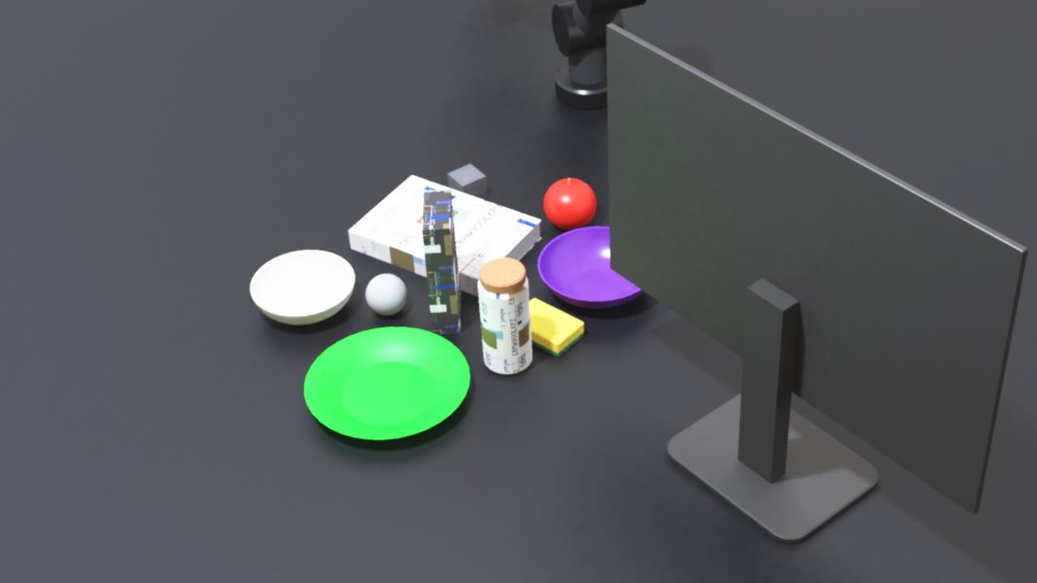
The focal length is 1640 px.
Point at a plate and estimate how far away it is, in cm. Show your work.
Location: (386, 383)
Endpoints: (305, 382), (468, 382)
Size in the image = 468 - 305 = 163 px
True size ≈ 21.1 cm
Distance = focal length × true size / size in the image = 1640 × 21.1 / 163 = 212.3 cm
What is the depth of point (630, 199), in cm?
197.0
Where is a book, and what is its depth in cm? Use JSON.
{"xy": [473, 228], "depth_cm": 233.7}
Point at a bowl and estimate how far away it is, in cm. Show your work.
Location: (303, 287)
Endpoints: (250, 287), (353, 287)
Size in the image = 353 - 250 = 103 px
True size ≈ 14.2 cm
Distance = focal length × true size / size in the image = 1640 × 14.2 / 103 = 226.1 cm
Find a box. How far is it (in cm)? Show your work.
Location: (441, 261)
Endpoints: (434, 190), (447, 334)
Size in the image = √((447 - 434)² + (334 - 190)²) = 145 px
True size ≈ 19.7 cm
Distance = focal length × true size / size in the image = 1640 × 19.7 / 145 = 222.8 cm
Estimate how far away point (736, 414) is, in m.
2.050
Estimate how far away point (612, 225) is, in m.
2.027
